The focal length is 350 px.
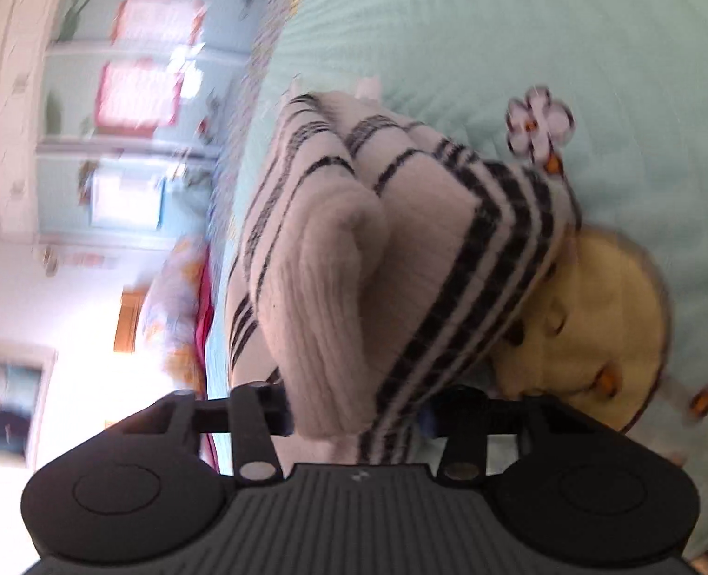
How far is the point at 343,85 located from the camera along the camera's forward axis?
0.854ft

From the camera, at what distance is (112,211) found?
6.876 feet

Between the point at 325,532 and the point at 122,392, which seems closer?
the point at 325,532

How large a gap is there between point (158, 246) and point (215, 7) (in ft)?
5.988

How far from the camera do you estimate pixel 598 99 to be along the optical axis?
7.8 centimetres

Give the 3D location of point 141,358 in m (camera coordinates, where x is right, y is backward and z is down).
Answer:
(-0.768, -1.063, 0.253)

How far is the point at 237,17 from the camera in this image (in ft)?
5.348

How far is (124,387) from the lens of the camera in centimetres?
128.5

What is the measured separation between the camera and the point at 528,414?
7.2cm

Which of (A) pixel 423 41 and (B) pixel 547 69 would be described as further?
(A) pixel 423 41

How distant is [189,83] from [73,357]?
71.03 inches

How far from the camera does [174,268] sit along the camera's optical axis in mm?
1397

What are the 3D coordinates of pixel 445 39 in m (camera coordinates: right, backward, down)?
(0.047, -0.143, -0.130)

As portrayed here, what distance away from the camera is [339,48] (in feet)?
0.911

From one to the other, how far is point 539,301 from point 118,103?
256.8 centimetres

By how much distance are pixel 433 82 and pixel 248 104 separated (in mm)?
951

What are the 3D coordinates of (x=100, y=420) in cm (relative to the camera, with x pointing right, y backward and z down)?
(-119.1, -121.2, 61.8)

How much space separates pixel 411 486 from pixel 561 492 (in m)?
0.028

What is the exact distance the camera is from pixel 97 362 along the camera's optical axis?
1432 millimetres

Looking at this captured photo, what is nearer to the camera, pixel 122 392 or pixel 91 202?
pixel 122 392

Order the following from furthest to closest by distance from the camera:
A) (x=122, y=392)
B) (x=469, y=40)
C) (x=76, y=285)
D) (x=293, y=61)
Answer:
(x=76, y=285) > (x=122, y=392) > (x=293, y=61) > (x=469, y=40)

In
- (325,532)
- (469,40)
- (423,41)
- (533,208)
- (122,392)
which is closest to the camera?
(325,532)

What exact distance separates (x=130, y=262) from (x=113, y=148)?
0.838 metres
